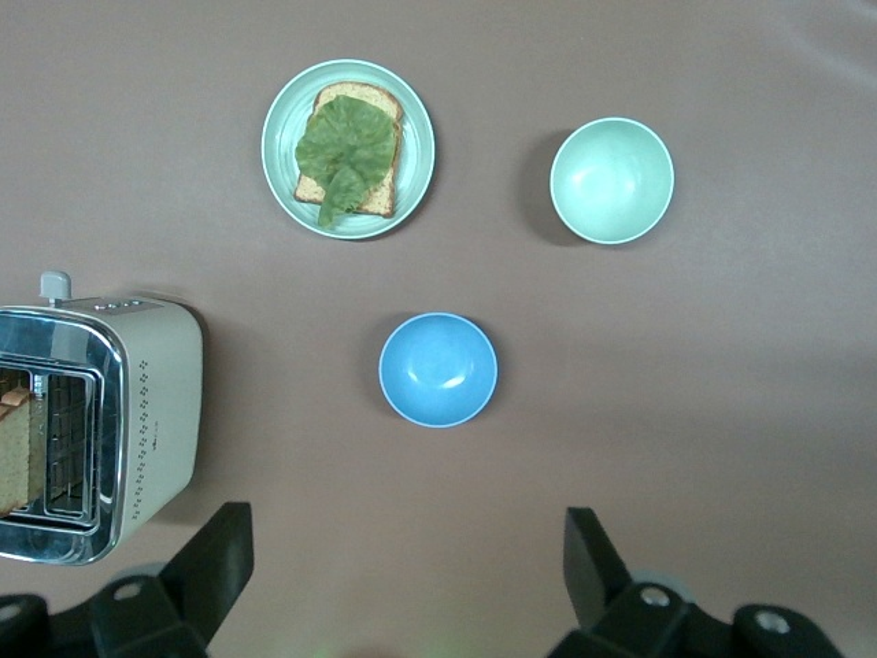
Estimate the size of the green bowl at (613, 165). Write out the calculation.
Actual span ≈ 13.5 cm
Edge pixels: (611, 118), (611, 243)
Apparent span = 243 - 118 = 125 px
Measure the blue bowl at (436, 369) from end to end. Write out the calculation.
Actual span ≈ 13.9 cm
Edge pixels: (378, 370), (496, 370)
Apparent span = 496 - 378 = 118 px
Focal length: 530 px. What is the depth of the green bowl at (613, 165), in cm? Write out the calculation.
Depth = focal length × actual span / apparent span = 530 × 13.5 / 125 = 57.2 cm
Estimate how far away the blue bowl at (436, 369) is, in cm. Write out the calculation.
Depth = focal length × actual span / apparent span = 530 × 13.9 / 118 = 62.4 cm
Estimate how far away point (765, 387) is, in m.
0.661
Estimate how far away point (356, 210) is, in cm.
61.8
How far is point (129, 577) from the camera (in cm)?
10.9
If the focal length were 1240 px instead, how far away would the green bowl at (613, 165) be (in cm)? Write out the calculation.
Depth = focal length × actual span / apparent span = 1240 × 13.5 / 125 = 133.9 cm
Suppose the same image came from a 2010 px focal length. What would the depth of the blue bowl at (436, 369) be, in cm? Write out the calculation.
Depth = focal length × actual span / apparent span = 2010 × 13.9 / 118 = 236.8 cm
